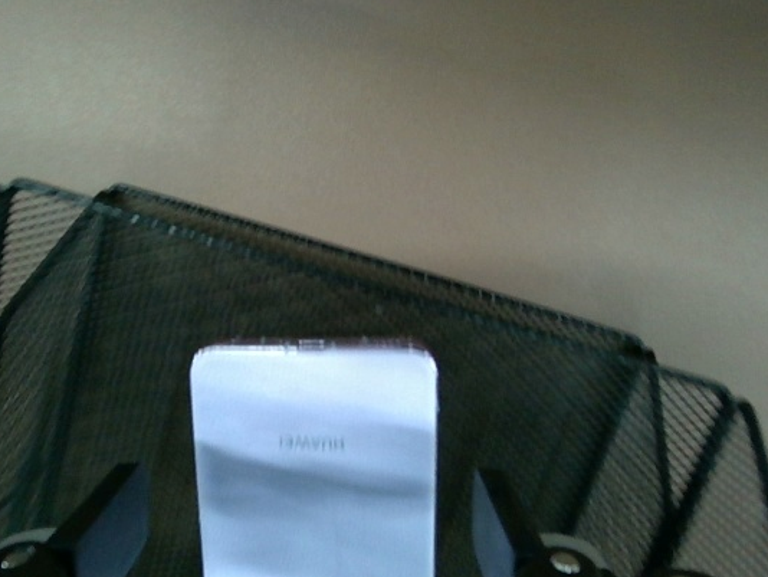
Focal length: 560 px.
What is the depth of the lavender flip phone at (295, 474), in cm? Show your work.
Physical size ≈ 7.2 cm
Opposite edges: (196, 473), (436, 477)
Size in pixels = √((436 − 196)² + (477 − 473)²) = 240 px
Depth = focal length × physical size / size in pixels = 560 × 7.2 / 240 = 16.8 cm
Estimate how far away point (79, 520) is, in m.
0.120
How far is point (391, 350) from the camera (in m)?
0.160
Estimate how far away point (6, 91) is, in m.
0.235
